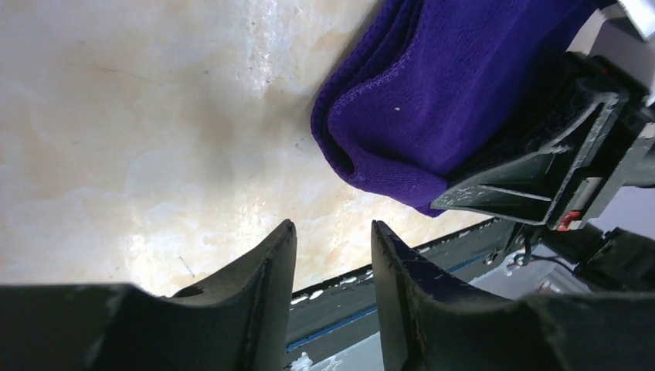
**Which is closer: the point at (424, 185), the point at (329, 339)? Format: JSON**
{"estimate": "point at (424, 185)"}

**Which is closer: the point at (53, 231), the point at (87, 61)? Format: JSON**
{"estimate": "point at (87, 61)"}

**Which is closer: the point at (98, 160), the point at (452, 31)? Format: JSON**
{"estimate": "point at (98, 160)"}

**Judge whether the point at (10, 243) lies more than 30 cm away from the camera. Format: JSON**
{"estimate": false}

